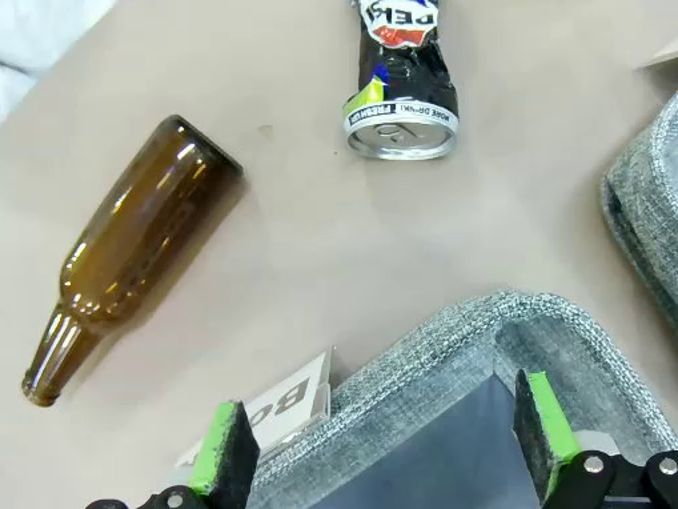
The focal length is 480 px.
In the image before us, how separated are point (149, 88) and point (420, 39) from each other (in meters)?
0.184

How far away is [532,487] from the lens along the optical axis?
217mm

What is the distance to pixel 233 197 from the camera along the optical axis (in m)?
0.273

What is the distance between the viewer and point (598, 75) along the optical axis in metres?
0.240

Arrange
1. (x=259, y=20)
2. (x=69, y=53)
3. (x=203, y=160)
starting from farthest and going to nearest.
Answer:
(x=69, y=53)
(x=259, y=20)
(x=203, y=160)

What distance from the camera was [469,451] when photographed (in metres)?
0.226

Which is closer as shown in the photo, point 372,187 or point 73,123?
point 372,187

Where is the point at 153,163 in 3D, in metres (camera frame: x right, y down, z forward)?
(-0.093, -0.046, 0.228)

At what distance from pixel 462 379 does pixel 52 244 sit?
0.916ft

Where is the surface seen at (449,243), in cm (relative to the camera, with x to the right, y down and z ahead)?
(5.7, -0.6, 24.6)

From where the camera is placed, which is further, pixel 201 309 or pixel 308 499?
pixel 201 309

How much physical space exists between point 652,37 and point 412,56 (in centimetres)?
16.7

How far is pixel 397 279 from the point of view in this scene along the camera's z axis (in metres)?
0.249

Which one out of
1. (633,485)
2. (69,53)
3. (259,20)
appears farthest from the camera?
(69,53)

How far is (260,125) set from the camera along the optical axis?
27.5cm

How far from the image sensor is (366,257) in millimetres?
253

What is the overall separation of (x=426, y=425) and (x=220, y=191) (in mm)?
161

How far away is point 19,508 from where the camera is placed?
28.1 cm

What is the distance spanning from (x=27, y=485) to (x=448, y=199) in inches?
14.12

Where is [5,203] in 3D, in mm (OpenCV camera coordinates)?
(-260, -42, 313)

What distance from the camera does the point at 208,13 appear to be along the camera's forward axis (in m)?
0.295

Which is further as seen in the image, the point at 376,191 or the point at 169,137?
the point at 376,191

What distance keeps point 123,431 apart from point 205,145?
18.3 centimetres
